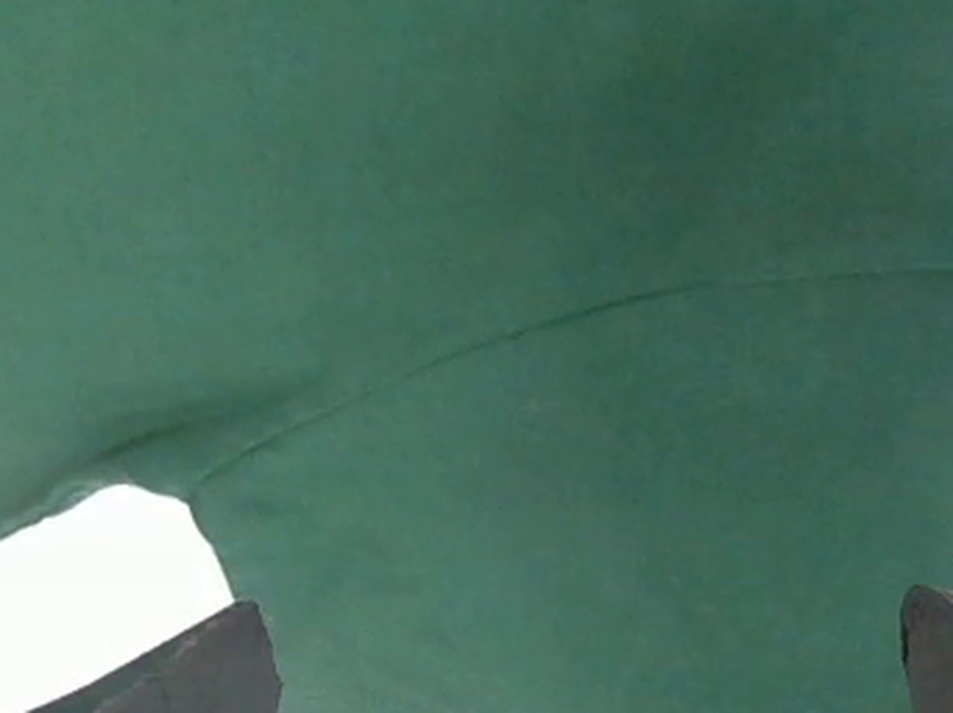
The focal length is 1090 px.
how much distance between gripper fingers and the green shirt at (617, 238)
(Unit: mm)
=> 107
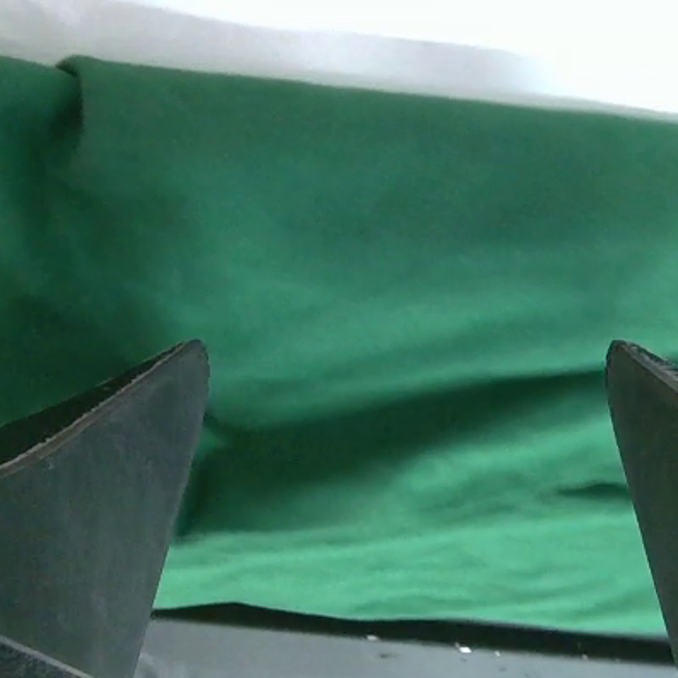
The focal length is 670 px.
how much distance between gripper fingers and the green cloth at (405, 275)
(Unit: mm)
=> 20
